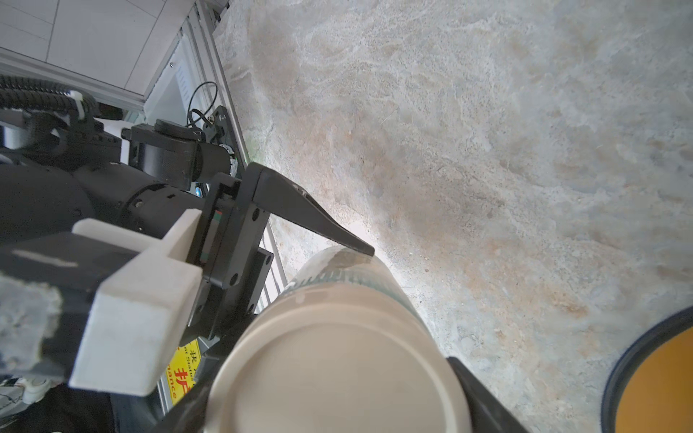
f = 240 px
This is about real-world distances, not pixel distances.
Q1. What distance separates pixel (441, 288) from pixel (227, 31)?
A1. 54.0 cm

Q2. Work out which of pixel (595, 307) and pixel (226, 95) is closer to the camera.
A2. pixel (595, 307)

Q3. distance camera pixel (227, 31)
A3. 44.6 cm

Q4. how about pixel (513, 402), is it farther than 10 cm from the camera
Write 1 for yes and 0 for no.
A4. 1

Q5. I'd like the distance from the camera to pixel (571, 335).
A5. 21.5 cm

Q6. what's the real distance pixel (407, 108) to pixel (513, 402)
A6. 30.7 cm

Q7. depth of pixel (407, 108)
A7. 28.1 cm

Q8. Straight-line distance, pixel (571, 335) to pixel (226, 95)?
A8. 57.4 cm

